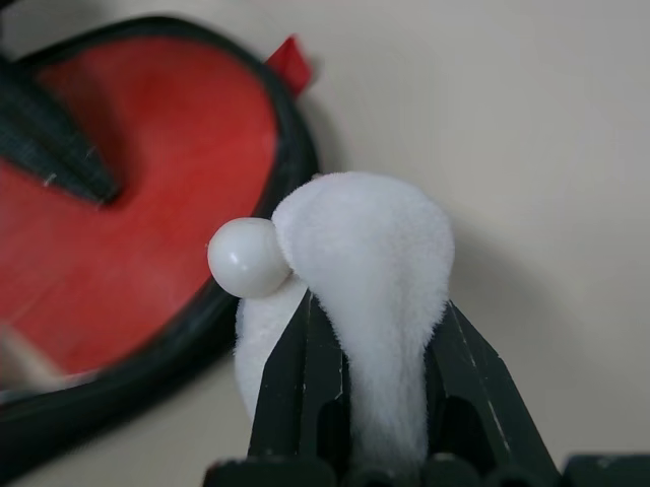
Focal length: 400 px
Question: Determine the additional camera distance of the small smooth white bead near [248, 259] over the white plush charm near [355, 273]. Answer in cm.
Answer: 2.3

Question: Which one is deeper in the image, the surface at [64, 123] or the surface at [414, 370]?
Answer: surface at [64, 123]

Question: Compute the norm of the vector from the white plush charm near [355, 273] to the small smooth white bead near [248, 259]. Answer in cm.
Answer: 3.2

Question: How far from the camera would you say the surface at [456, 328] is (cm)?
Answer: 6.8

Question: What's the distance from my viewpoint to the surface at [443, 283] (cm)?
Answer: 7.2

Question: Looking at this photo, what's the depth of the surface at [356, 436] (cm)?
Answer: 6.2

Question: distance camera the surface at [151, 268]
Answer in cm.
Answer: 14.3

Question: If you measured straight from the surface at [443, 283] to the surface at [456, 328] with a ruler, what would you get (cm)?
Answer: 0.8

